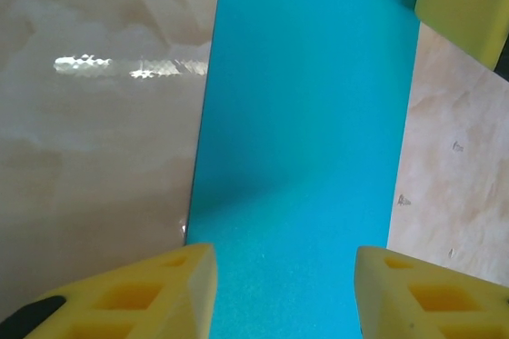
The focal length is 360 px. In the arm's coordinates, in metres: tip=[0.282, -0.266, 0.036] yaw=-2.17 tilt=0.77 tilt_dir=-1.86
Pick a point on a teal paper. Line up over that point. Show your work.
Teal paper: pixel (316, 25)
Where the gripper would land: (240, 232)
Gap right in the picture ≈ 0.030 m
Gap up in the picture ≈ 0.061 m
Picture right, in the arm's axes = (cos(yaw), sin(yaw)) = (cos(-2.17), sin(-2.17)) = (-0.564, -0.826)
Picture up, in the arm's axes = (-sin(yaw), cos(yaw)) = (0.826, -0.564)
Move = gap right × picture right + gap up × picture up = 0.030 × (-0.564, -0.826) + 0.061 × (0.826, -0.564) = (0.033, -0.059) m
New position = tip + move = (0.282, -0.266) + (0.033, -0.059) = (0.315, -0.325) m
Length of the move = √(0.033² + (-0.059)²) = 0.068 m
Already lined up (within 0.02 m)? 0.068 ≥ 0.02, so no
